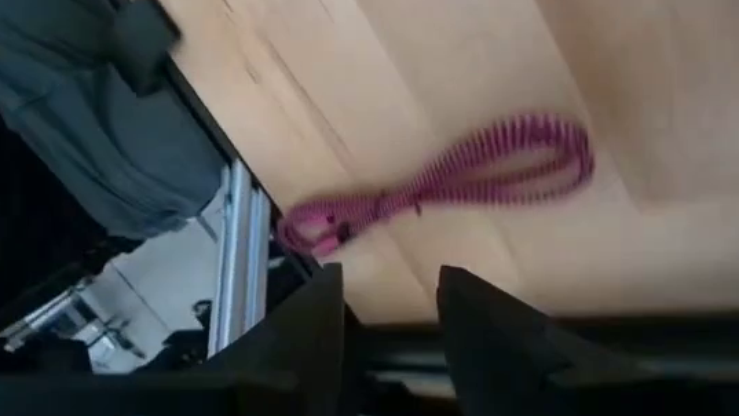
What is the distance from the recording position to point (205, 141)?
227 mm

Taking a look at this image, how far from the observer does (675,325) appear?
0.141 meters

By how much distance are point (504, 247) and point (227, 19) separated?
138mm

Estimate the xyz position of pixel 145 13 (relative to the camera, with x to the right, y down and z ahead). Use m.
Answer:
(-0.098, -0.085, 0.188)

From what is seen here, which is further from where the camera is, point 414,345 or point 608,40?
point 414,345

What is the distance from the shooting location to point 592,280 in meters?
0.154

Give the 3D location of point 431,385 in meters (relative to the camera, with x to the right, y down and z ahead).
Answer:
(0.030, 0.086, 0.218)

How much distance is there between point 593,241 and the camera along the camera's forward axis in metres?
0.145

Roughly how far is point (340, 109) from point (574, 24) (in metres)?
0.085

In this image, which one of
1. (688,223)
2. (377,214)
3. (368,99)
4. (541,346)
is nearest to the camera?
(541,346)

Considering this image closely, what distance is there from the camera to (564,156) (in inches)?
5.20

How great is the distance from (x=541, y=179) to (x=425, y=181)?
4.1cm

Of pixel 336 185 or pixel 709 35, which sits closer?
pixel 709 35

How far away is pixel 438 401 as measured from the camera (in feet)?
0.754

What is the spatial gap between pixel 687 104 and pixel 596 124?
0.020m

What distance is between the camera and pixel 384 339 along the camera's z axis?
0.228m

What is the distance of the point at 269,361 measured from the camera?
61mm

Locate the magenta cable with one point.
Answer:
(453,179)
